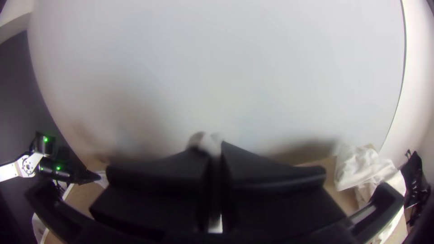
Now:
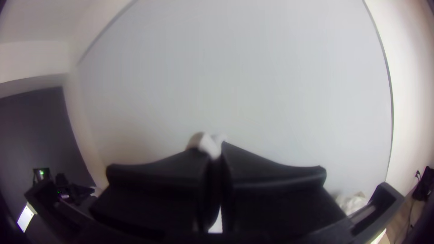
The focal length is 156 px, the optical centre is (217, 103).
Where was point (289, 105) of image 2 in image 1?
out of view
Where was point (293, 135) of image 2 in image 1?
[287, 29]
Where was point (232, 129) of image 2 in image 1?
[189, 10]
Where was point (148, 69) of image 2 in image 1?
out of view
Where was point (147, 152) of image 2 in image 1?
[87, 66]
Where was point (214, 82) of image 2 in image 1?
out of view
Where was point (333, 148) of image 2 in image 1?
[342, 69]
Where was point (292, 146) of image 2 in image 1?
[284, 46]
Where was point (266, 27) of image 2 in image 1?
out of view
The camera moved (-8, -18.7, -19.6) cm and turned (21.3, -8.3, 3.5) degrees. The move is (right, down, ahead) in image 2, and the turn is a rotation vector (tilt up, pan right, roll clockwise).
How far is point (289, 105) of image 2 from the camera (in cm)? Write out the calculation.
In image 1: out of view, so can't triangulate
Estimated depth ≈ 51.5 cm
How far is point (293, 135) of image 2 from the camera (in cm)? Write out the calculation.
In image 1: (287, 29)
Lens distortion: too large to triangulate
Estimated depth ≈ 52.7 cm
